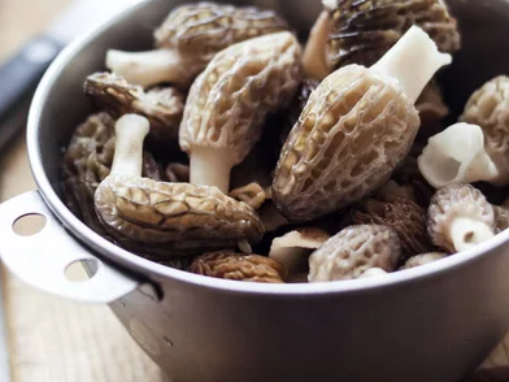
Query: Depth reading at the morel mushroom at (x=353, y=129) in centimetres? Leave out the unit.
Result: 44.8
Query: Compute the depth of the bowl handle at (x=52, y=254) in camera coordinates. Give it in centimetres. Leave out the unit.
Result: 42.5
Query: Okay, the dark brown mushroom at (x=192, y=42) versus the bowl rim at (x=326, y=287): which one's closer to the camera?
Result: bowl rim
Query: How far apart are the bowl handle at (x=52, y=254) and the bowl rim at (x=326, y=287) in real space, point to point in centimetres? Leave out the unit.
Result: 8.4
Query: How far would I have to move to get from the morel mushroom at (x=353, y=129) to the mushroom cap at (x=173, y=216) in a straight line in centimetres? Leave out the unit.
Result: 6.3
